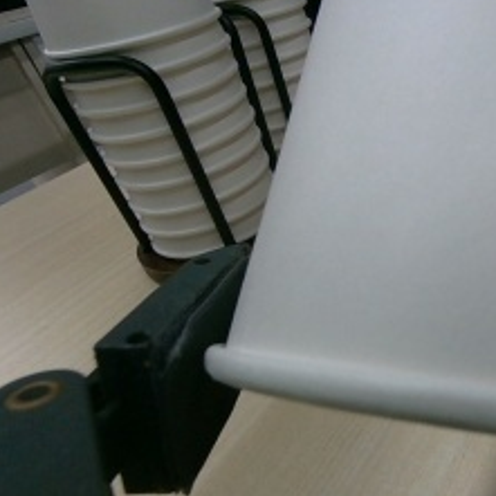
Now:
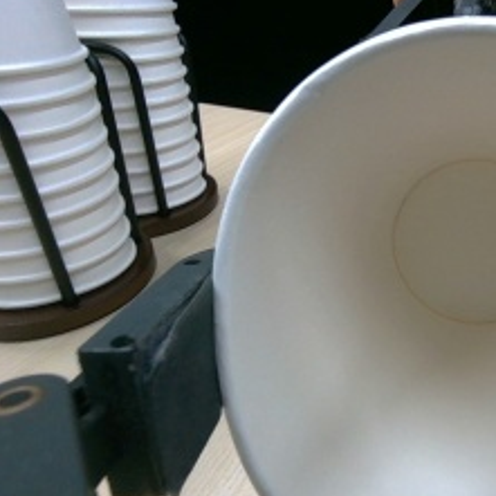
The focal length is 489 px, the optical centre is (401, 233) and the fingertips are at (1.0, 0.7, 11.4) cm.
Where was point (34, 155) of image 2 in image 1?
[188, 115]
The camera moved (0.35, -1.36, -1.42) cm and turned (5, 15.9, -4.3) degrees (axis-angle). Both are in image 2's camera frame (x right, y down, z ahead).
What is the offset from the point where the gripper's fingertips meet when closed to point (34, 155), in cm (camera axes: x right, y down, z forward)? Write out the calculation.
In image 1: (188, 115)
Lens distortion: small
With the camera's turn undone = (188, 115) rotated by (-5, -15.9, 4.3) degrees = (16, 119)
Disparity in y = 119 - 155 = -36 px
Pixels from centre = 119 - 233 = -114 px
Depth = (focal length · move down - pixels from centre · move ahead) / disparity = (489 · (-1.36) - (-114) · (-1.42)) / (-36) = (-665.04 - 161.88) / (-36) = -826.92 / (-36) = 23.0 cm
Right of the camera ≈ -17.5 cm
Down from the camera ≈ -3.7 cm
Offset = (right, down, depth) - fingertips = (-17.5, -3.7, 23.0) - (1.0, 0.7, 11.4) = (-18.5, -4.4, 11.6) cm
Is that point where the fingertips would close? no
